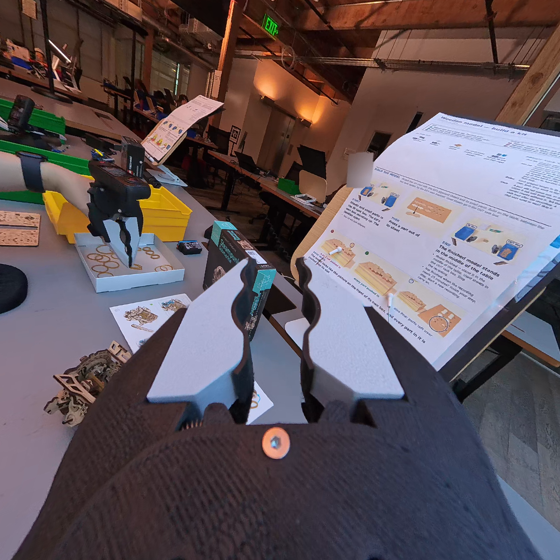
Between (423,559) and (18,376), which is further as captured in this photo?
(18,376)

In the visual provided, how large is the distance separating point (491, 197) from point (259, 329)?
44.3 centimetres

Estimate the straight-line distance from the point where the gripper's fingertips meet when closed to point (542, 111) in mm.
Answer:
4302

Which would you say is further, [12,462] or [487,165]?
[487,165]

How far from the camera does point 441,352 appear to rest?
32.1 centimetres

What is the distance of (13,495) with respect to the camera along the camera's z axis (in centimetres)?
21.2

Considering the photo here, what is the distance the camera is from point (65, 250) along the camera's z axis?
0.511 m

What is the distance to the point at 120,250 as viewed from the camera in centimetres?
45.5

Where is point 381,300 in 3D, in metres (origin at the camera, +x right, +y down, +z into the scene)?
(0.165, 0.034, 0.381)

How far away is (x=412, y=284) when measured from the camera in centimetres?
36.1

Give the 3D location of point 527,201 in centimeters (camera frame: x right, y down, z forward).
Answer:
(32.5, -10.2, 30.9)

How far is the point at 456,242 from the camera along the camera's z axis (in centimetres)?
33.8

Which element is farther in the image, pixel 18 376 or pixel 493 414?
pixel 493 414

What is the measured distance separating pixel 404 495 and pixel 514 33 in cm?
533.0

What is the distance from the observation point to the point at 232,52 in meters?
4.411

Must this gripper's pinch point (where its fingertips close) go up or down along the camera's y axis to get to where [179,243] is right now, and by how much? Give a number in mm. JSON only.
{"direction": "up", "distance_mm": 89}

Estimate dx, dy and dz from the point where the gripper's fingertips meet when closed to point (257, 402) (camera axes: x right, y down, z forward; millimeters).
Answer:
(-34, 203, 212)

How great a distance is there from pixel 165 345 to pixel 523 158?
1.671ft

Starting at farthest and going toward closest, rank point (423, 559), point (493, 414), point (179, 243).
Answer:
point (493, 414), point (179, 243), point (423, 559)

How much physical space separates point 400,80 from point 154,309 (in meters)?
5.519

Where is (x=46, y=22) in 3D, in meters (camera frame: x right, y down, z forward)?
(-1.656, -1.826, 1.668)

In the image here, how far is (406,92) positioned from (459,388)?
466.3 cm

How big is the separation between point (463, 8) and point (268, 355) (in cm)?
492.6

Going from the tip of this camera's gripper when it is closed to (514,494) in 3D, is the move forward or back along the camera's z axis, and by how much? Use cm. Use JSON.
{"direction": "forward", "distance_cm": 22.8}

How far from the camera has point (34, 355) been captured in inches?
12.41

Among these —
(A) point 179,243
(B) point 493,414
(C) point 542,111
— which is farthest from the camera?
(C) point 542,111

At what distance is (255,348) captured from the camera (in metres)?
0.458
